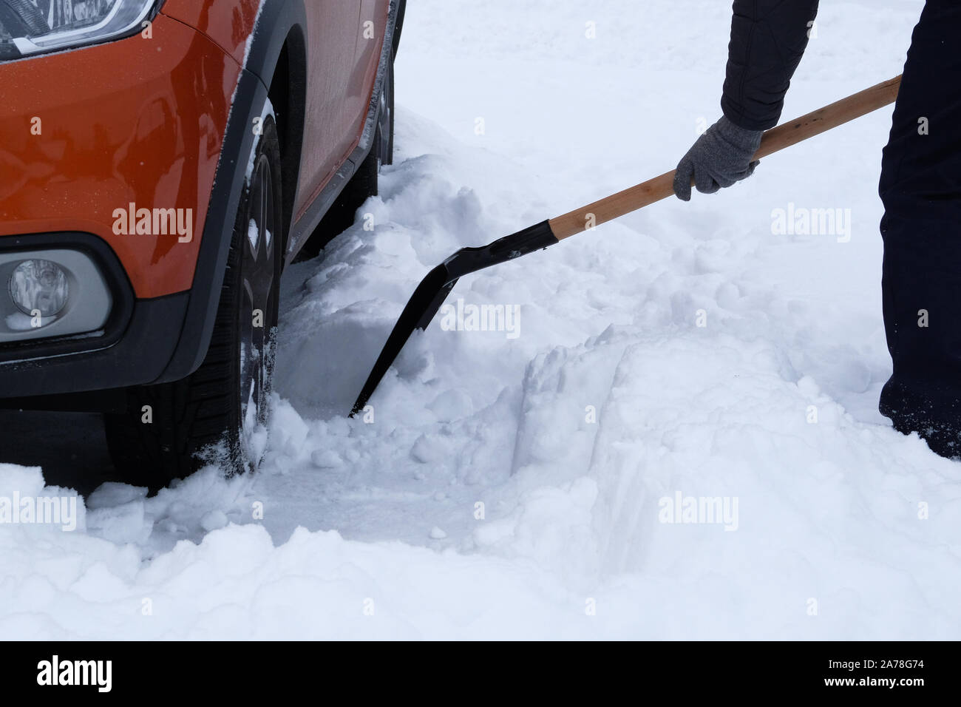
Q1. What's the real length of the black shovel blade @ <442, 288>, longest dimension, in feet? Digits only.
A1. 1.6

Q2. ok so the black shovel blade @ <442, 288> and the car tire @ <229, 362>, which one is further away from the camera in this shot
A2. black shovel blade

Q3. The car tire @ <229, 362>: how long, in feet? Digits only.
A3. 1.7

Q4. Tell me the width of the gray knit glove in the real world. Measure in feet. Digits only.
A4. 0.3

Q5. Guess how far the snow shovel is from the lens. Measure in feet. Digits only.
A5. 7.4

Q6. What depth does the camera see the gray knit glove at, in feet? Digits only.
A6. 7.1

